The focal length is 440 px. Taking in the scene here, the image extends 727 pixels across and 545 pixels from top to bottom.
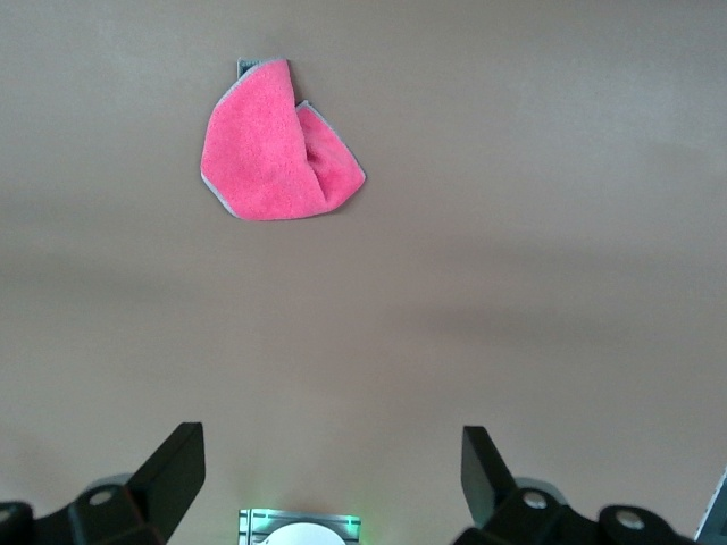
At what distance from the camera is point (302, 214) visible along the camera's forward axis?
0.550 m

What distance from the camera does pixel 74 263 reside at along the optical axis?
571 mm

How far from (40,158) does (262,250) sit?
0.945 feet

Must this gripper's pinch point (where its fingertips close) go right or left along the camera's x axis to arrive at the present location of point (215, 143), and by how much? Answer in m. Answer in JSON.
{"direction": "left", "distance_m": 0.169}

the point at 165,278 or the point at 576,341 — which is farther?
the point at 576,341

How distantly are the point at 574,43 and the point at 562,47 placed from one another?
0.044ft

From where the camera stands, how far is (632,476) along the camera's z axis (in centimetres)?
70.4

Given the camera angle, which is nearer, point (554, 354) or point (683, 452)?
point (554, 354)

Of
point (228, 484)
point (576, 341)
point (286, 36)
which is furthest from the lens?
point (228, 484)

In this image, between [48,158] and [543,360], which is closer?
[48,158]

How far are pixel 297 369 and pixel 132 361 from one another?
23.2cm

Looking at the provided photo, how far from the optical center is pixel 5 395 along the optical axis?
0.627m

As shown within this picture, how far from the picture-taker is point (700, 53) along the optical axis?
0.515 meters

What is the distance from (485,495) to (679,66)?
1.995 feet

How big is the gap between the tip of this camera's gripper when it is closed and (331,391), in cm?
49.0

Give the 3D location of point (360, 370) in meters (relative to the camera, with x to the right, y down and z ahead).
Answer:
(-0.008, 0.138, 0.631)

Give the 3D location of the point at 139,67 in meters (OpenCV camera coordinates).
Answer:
(-0.263, -0.239, 0.503)

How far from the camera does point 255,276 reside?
1.916 feet

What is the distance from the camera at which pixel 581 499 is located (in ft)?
2.350

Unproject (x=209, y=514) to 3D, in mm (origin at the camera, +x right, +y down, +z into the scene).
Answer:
(-254, 390, 705)

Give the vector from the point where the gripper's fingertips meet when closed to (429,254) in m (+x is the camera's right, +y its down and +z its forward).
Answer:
(0.095, -0.085, 0.417)

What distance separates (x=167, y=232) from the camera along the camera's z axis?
563mm

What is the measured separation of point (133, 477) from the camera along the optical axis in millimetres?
115

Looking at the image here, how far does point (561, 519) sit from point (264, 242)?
51.4 centimetres

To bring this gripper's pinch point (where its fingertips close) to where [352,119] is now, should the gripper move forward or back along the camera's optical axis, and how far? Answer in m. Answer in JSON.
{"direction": "forward", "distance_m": 0.365}

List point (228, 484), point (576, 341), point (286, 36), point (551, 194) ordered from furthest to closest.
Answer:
1. point (228, 484)
2. point (576, 341)
3. point (551, 194)
4. point (286, 36)

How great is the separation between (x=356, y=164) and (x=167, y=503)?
0.468 m
